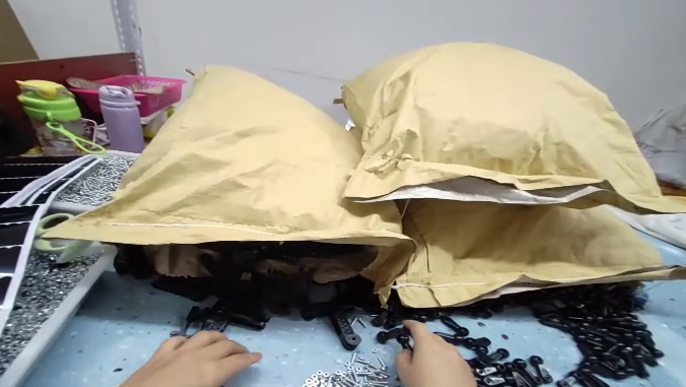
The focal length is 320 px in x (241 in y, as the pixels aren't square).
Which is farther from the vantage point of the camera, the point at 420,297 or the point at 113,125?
the point at 113,125

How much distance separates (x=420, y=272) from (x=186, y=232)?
324 millimetres

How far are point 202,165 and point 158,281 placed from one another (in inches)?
8.45

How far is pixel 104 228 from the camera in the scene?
310mm

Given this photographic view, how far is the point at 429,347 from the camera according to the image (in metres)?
0.315

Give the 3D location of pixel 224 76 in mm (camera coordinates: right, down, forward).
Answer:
(-222, -280, 640)

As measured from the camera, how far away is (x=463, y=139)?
1.607ft

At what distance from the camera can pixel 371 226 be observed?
38.3 cm

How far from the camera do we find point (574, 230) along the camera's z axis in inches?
22.61

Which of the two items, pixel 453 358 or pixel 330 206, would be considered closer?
pixel 453 358

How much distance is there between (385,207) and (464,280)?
0.199 meters

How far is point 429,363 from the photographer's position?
11.56 inches

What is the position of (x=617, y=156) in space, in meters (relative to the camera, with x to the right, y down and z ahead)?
(0.419, -0.069, 0.542)

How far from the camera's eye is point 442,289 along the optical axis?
0.454m

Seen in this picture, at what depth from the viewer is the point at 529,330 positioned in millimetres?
472

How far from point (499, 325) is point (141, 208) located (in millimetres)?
539

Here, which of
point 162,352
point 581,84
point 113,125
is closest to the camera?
point 162,352

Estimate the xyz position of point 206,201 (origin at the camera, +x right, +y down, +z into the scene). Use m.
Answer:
(-0.154, 0.012, 0.355)

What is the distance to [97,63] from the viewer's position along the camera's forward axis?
2.752ft

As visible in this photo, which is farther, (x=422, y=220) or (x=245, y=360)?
(x=422, y=220)

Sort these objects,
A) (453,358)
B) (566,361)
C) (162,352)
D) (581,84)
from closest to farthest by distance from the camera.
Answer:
(162,352), (453,358), (566,361), (581,84)

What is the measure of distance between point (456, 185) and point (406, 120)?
0.457ft

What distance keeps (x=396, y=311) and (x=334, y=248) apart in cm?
17.2
